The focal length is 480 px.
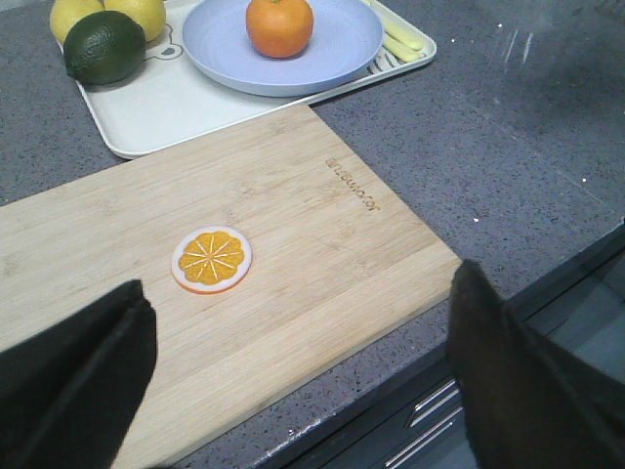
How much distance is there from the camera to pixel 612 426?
0.214ft

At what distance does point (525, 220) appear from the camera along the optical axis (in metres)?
0.395

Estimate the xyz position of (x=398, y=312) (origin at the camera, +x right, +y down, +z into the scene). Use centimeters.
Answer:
(5.9, 6.8, 32.8)

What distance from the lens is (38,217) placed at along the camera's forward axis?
368mm

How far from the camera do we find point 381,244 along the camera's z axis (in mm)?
362

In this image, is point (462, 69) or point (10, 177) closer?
point (10, 177)

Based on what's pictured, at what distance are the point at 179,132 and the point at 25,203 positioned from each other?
14.5 cm

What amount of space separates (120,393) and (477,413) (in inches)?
2.71

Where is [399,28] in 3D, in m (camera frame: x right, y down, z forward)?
(0.105, -0.223, 0.583)

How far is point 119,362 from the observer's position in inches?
3.52

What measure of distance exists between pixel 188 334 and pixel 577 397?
0.274m

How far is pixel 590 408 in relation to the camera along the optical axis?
6.8 cm

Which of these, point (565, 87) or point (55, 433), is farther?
point (565, 87)

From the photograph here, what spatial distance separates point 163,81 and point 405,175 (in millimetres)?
279

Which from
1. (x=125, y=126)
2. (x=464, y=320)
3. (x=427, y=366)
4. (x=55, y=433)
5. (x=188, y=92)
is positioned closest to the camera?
(x=55, y=433)

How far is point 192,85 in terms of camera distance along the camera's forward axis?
51.2cm

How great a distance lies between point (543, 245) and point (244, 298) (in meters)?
0.235

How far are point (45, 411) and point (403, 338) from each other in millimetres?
280

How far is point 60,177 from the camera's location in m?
0.419

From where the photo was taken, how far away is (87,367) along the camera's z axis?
0.080m

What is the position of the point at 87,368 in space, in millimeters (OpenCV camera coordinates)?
(-37, 26, 80)

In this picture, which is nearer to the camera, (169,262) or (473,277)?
(473,277)

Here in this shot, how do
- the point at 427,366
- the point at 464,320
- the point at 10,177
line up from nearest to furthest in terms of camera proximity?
the point at 464,320 < the point at 427,366 < the point at 10,177
